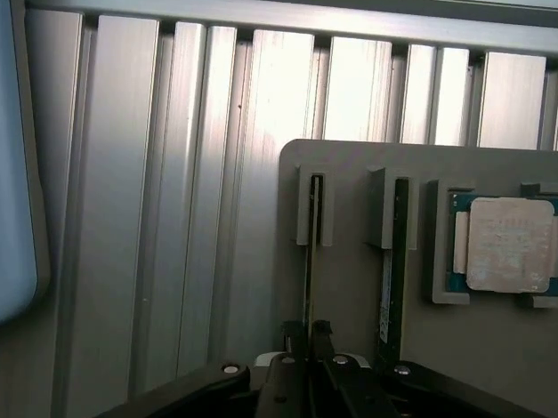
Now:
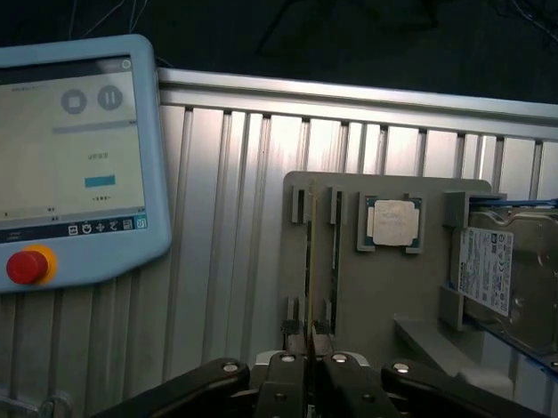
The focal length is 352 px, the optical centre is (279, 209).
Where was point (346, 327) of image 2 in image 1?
out of view
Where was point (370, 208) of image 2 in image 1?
[461, 214]
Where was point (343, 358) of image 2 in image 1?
on the gripper
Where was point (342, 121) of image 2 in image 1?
[394, 42]
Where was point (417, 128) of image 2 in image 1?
[544, 57]
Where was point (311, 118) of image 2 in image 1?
[334, 37]
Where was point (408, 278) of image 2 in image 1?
[532, 356]
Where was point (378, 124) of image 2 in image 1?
[466, 49]
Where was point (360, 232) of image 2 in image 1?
[439, 264]
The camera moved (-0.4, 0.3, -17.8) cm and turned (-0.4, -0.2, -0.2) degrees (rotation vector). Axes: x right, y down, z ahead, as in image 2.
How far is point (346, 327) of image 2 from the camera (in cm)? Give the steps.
Match in image 1: out of view, so can't triangulate
Depth by eye: about 35.0 cm
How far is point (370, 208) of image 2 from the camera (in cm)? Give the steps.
Match in image 1: (461, 214)
Lens distortion: small
Without the rotation = (461, 214) rotated by (0.4, 0.2, 0.2) degrees = (463, 212)
Disparity in x = 463 - 370 = 93 px
Pixels from centre = 463 - 279 = 184 px
Depth = (focal length * move right - pixels from centre * move ahead) / disparity = (352 * (-0.4) - 184 * (-17.8)) / 93 = (-140.8 - (-3275.2)) / 93 = 3134.4 / 93 = 33.7 cm
